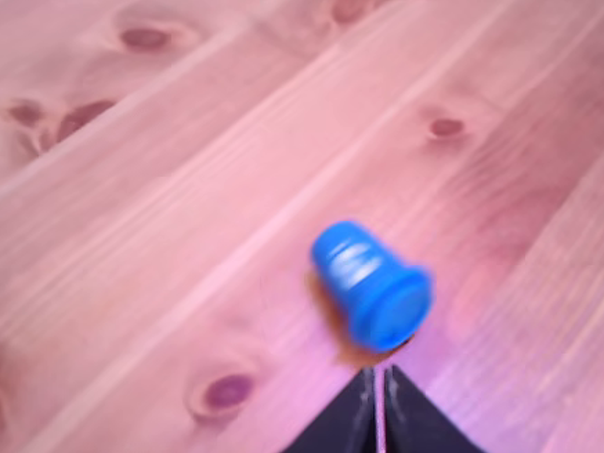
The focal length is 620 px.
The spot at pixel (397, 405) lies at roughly 10.5 cm from the camera.
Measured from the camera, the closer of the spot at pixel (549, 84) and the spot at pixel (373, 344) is the spot at pixel (373, 344).
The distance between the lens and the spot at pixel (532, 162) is 28.2 cm.
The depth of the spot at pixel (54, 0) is 32.8 cm.
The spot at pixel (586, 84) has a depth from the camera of 31.0 cm.
